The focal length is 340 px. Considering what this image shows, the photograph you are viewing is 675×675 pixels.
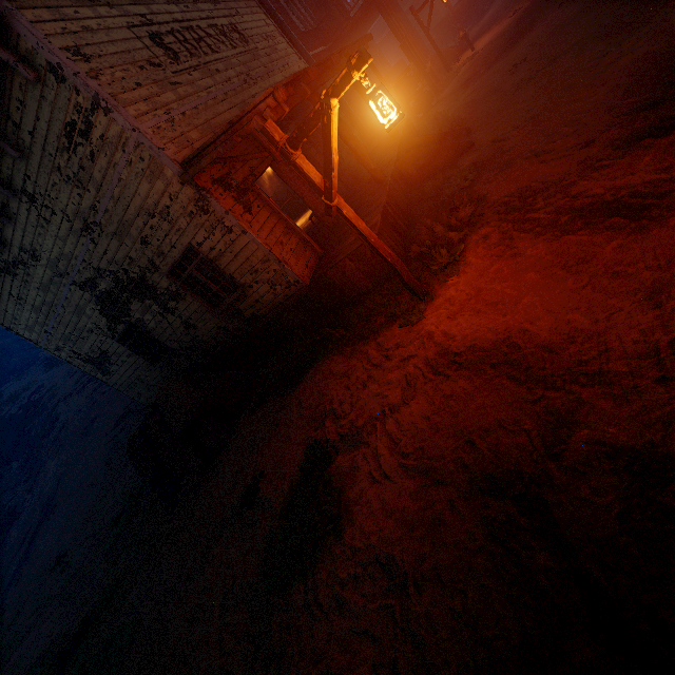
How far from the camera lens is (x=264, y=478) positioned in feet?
18.8

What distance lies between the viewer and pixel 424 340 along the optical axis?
4848mm

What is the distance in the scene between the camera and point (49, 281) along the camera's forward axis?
9.17 metres

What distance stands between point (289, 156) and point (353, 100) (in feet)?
46.8

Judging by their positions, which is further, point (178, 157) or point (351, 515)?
point (178, 157)

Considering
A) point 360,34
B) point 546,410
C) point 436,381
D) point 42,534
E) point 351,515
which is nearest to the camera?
point 546,410

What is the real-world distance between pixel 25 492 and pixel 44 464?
2364mm

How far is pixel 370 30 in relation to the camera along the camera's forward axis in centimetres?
2942

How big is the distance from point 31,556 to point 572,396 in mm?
21051

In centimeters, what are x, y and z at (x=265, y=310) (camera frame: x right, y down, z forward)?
(-177, -66, 829)

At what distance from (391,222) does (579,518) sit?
20.5 feet

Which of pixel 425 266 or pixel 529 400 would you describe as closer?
pixel 529 400

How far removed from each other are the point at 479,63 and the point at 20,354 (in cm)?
4605

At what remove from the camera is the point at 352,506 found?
152 inches

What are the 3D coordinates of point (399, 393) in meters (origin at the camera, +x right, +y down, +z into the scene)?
(0.83, 0.76, 4.55)

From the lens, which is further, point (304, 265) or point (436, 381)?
point (304, 265)

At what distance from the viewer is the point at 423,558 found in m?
2.95

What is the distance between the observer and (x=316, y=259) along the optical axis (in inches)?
318

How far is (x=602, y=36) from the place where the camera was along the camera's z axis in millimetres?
6945

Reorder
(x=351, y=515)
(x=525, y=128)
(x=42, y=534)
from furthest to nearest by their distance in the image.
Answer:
(x=42, y=534) > (x=525, y=128) > (x=351, y=515)

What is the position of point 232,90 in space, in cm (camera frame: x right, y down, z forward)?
(-263, -620, 846)

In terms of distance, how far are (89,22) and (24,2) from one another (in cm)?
98

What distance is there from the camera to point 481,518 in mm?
2816
